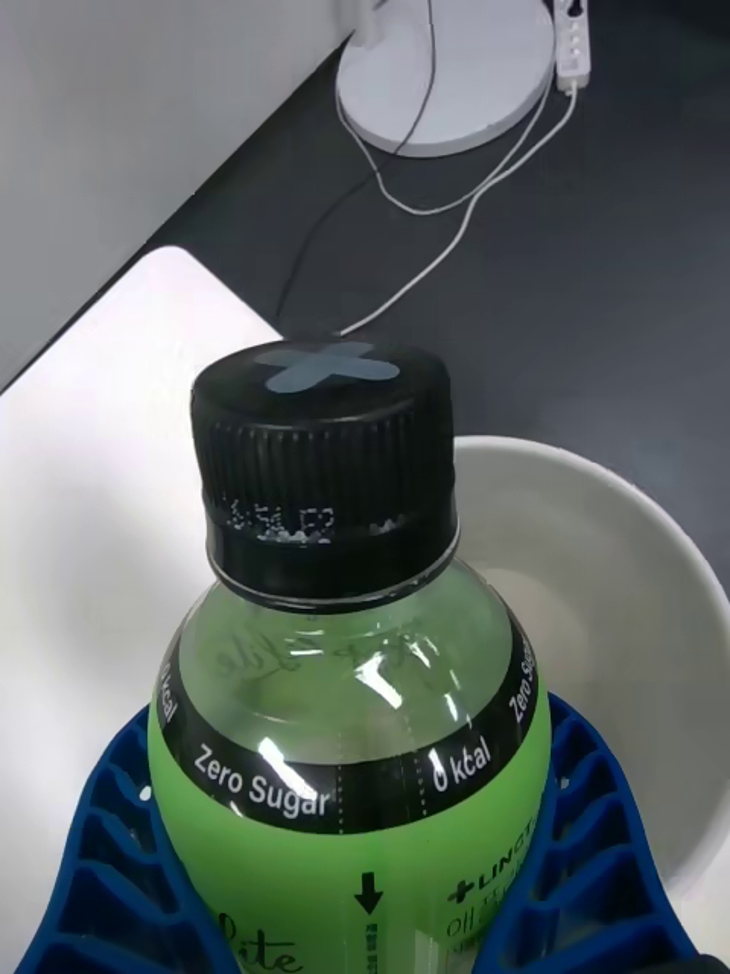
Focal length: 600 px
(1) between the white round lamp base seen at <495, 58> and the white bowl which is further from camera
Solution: white round lamp base
